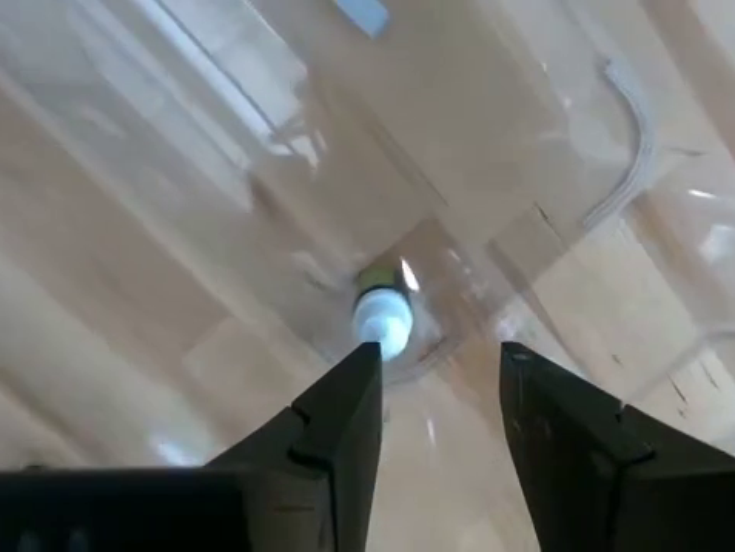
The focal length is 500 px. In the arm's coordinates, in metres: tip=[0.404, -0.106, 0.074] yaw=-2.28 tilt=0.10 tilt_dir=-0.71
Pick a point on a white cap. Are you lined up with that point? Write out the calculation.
White cap: pixel (384, 315)
Spot straight below the gripper: (427, 273)
Offset right in the picture ≈ -0.014 m
Offset up in the picture ≈ -0.002 m
Picture right, in the arm's axes = (cos(yaw), sin(yaw)) = (cos(-2.28), sin(-2.28)) = (-0.651, -0.759)
Picture up, in the arm's axes = (-sin(yaw), cos(yaw)) = (0.759, -0.651)
Move = offset right × picture right + offset up × picture up = -0.014 × (-0.651, -0.759) + (-0.002) × (0.759, -0.651) = (0.008, 0.012) m
New position = tip + move = (0.404, -0.106) + (0.008, 0.012) = (0.412, -0.094) m
Length of the move = √(0.008² + 0.012²) = 0.014 m
Lined up (within 0.02 m)? 0.014 < 0.02, so yes
